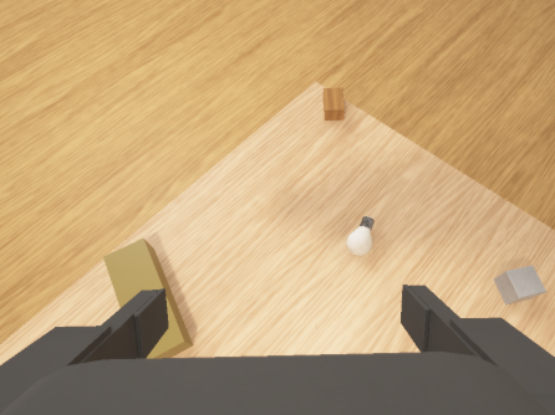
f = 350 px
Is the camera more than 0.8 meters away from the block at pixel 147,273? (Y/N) N
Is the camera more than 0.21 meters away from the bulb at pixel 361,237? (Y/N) Y
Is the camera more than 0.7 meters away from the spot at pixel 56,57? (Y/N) Y
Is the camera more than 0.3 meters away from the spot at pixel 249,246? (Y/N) Y
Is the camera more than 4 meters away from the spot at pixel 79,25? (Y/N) N
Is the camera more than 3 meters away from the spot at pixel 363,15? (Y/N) N
